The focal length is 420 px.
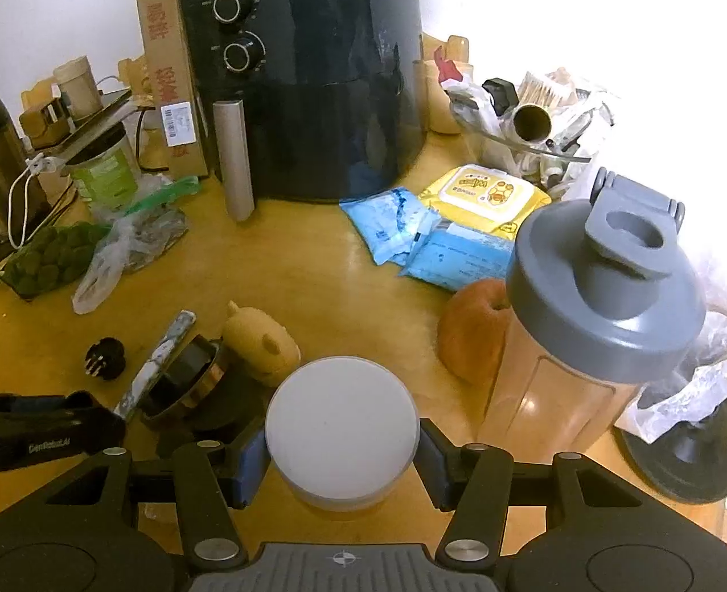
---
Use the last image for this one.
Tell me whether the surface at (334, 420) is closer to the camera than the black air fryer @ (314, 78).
yes
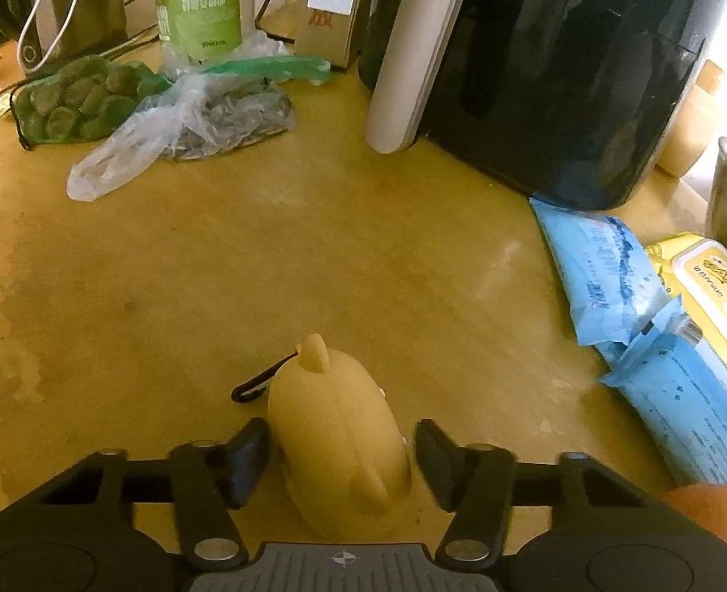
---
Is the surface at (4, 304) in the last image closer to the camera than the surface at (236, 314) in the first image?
yes
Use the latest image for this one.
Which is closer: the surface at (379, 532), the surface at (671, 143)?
surface at (379, 532)
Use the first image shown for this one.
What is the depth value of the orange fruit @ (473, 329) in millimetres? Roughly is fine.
283
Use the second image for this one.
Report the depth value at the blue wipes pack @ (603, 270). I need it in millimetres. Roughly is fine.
227
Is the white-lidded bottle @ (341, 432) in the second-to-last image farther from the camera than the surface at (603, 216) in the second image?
no
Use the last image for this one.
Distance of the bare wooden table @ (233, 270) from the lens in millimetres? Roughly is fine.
216
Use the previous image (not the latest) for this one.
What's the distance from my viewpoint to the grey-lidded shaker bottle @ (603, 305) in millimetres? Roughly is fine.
128
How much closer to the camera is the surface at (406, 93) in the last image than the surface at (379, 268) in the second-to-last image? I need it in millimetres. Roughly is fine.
190
